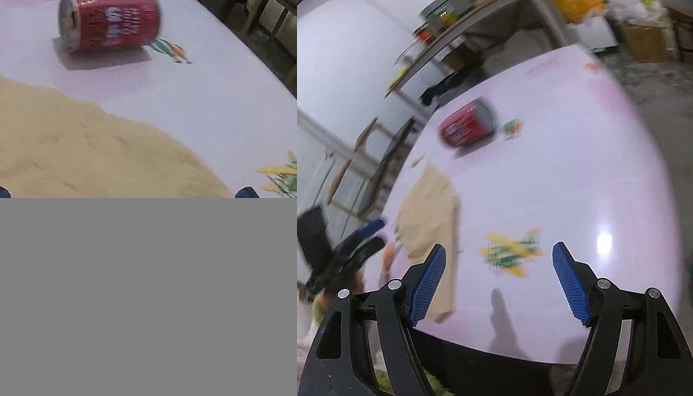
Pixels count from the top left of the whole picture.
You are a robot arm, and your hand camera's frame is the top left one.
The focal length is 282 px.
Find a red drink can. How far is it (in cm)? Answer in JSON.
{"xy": [109, 19], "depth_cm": 25.6}
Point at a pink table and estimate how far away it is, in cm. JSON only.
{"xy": [219, 81], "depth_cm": 31.0}
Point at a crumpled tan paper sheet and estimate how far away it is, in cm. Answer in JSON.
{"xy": [83, 187], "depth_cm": 18.5}
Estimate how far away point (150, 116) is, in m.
0.249
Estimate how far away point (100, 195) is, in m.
0.183
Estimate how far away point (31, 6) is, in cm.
34.9
